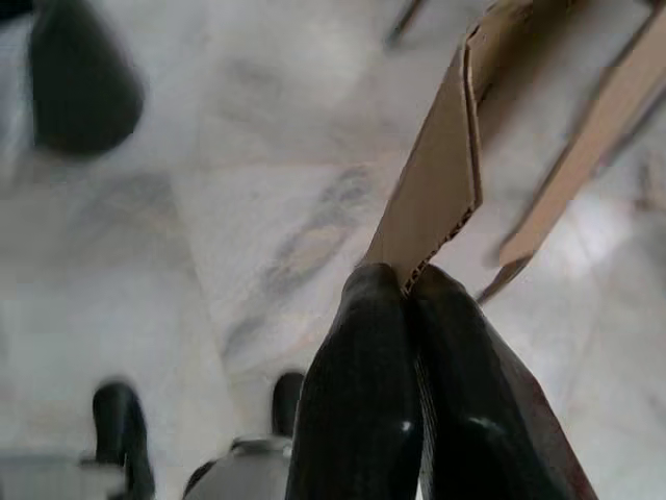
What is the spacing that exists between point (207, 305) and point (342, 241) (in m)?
0.248

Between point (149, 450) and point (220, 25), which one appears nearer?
point (149, 450)

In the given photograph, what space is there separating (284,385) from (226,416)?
10.6cm

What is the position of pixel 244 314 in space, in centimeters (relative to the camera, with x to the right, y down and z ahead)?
(-14.7, 11.2, 69.9)

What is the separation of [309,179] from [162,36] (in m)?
0.456

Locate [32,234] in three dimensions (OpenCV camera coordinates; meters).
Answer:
(-0.585, -0.021, 0.824)

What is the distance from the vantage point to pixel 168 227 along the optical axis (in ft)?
2.421

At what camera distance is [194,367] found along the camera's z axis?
68.6cm

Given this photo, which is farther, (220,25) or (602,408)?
(220,25)

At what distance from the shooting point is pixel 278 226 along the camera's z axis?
723 mm

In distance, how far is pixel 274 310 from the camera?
70.0cm

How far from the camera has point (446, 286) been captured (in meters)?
0.073

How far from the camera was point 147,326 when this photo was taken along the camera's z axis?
0.699m

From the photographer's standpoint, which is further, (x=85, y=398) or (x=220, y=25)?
(x=220, y=25)

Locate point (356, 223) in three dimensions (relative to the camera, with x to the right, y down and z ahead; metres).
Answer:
(0.037, -0.035, 0.674)

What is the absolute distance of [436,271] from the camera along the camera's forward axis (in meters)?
0.079

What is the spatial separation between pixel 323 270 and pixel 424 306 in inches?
25.28

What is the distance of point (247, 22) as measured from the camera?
2.774 ft

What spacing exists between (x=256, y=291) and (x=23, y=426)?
1.396 feet

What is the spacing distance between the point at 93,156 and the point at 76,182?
0.197ft

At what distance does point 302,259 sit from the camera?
0.714 metres
